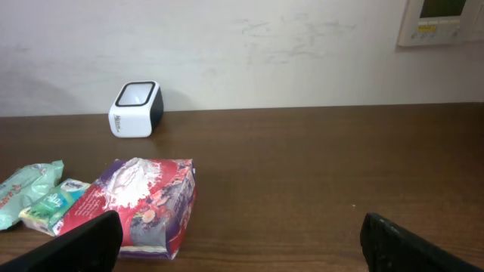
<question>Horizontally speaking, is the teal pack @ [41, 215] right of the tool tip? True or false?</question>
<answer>False</answer>
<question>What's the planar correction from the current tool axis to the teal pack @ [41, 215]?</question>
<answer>Left by 247 millimetres / down by 145 millimetres</answer>
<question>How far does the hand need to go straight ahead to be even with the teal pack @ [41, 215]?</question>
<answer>159 millimetres</answer>
